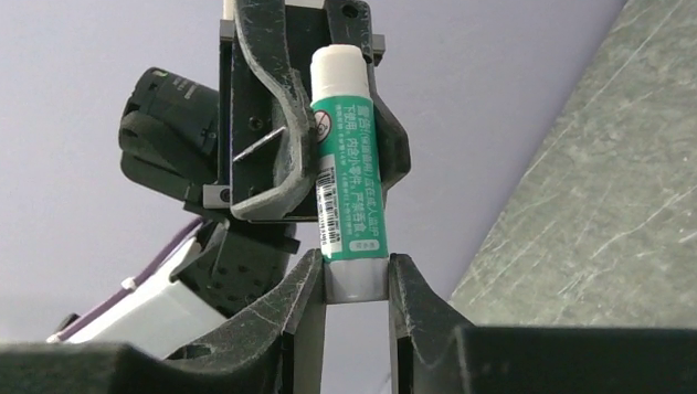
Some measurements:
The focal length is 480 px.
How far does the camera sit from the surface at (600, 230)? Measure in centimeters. 49.7 cm
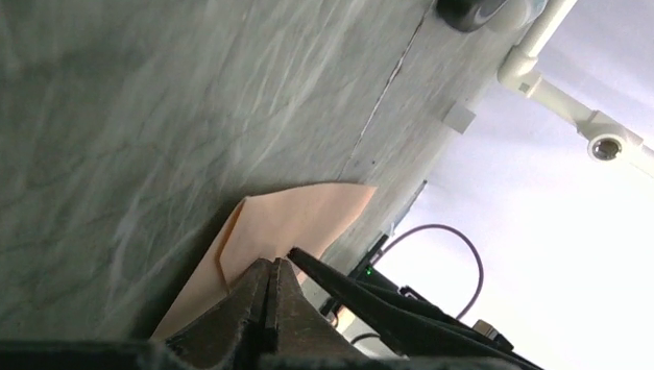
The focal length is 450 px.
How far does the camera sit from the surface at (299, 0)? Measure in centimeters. 7.1 cm
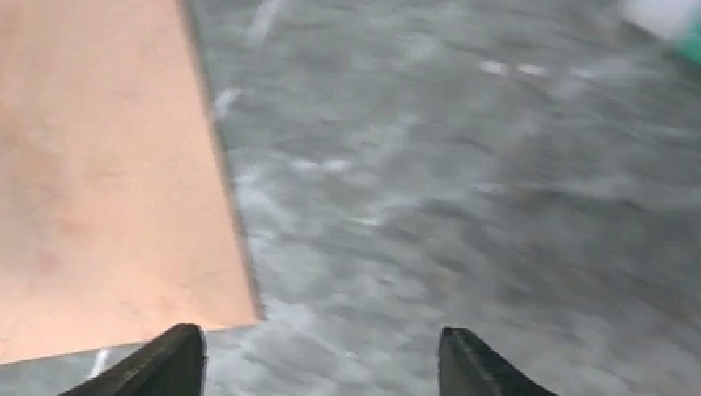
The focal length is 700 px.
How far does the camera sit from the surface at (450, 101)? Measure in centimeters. 21.5 cm
